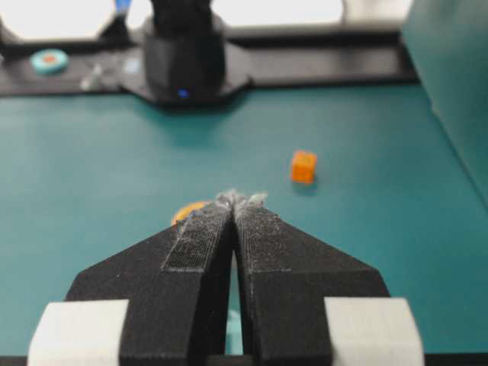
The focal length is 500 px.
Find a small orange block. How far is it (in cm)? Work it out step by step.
Location: (303, 162)
Opposite edges: (300, 182), (306, 151)
Span in pixels = √((306 - 300)² + (182 - 151)²) = 32 px
True span ≈ 3.4 cm
Depth = focal length × true span / span in pixels = 500 × 3.4 / 32 = 53.1 cm
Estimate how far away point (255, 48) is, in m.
0.72
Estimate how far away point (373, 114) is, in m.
0.62
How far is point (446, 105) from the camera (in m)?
0.58
